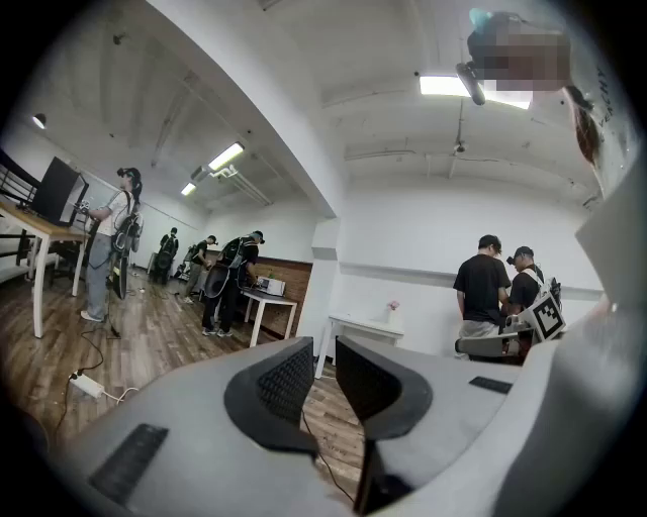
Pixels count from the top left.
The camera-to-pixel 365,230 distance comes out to 7.2 ft.
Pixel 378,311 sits 6.2 ft from the camera.
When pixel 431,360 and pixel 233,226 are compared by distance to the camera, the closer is pixel 431,360.
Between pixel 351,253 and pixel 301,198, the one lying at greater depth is pixel 301,198.
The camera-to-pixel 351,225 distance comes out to 7.6 ft.
